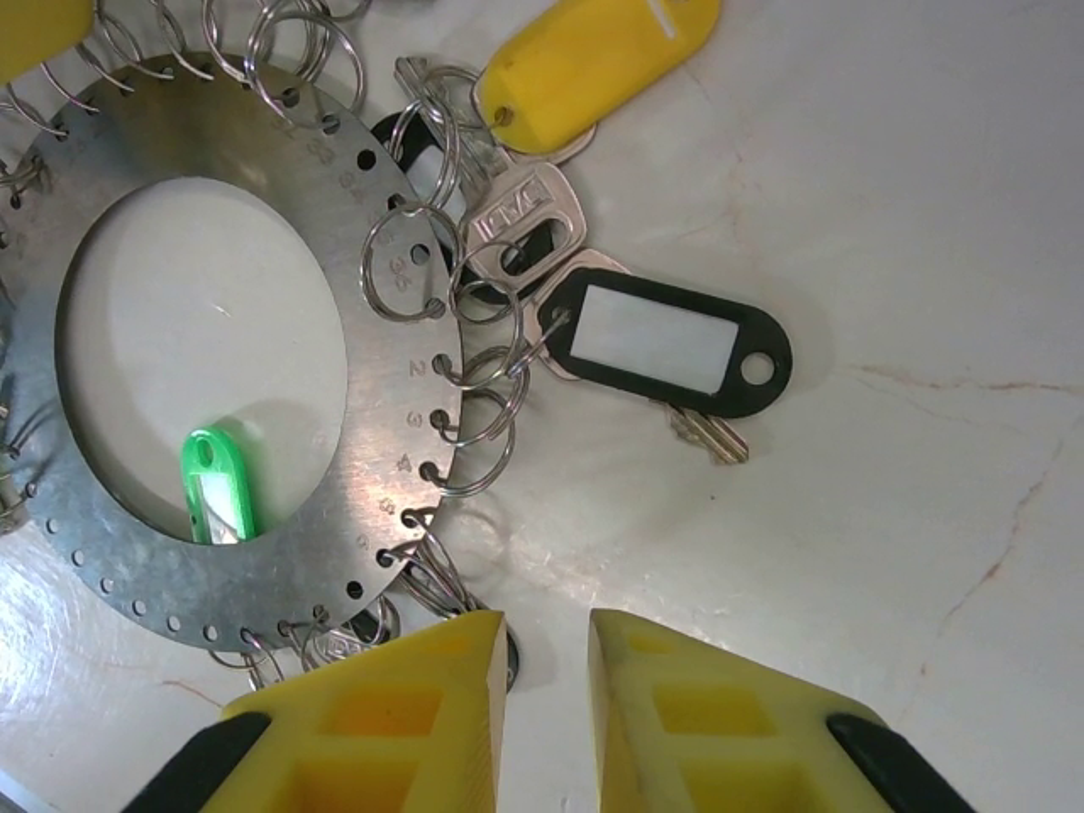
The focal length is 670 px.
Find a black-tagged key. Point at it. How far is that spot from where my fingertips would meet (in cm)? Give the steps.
Where the fingertips would meet: at (548, 644), depth ≈ 9.4 cm
Black-tagged key: at (674, 346), depth ≈ 13.0 cm
Ahead = object depth − fingertip depth = 13.0 − 9.4 = 3.6 cm
Right of the fingertips ≈ 2.5 cm
Down from the fingertips ≈ -4.5 cm
Straight-line distance = √(ahead² + right² + down²) = √(3.6² + 2.5² + (-4.5)²) = 6.3 cm
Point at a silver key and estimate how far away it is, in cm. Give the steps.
Position in the image: (708, 432)
Edge pixels: (668, 405), (746, 460)
Apparent size = √((746 − 668)² + (460 − 405)²) = 95 px
True size ≈ 1.8 cm
Depth = focal length × true size ÷ apparent size = 670 × 1.8 ÷ 95 = 12.7 cm
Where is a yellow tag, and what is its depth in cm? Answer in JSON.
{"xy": [588, 55], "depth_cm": 12.3}
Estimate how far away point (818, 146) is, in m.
0.119
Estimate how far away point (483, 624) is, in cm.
8.5
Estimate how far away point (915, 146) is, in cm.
11.4
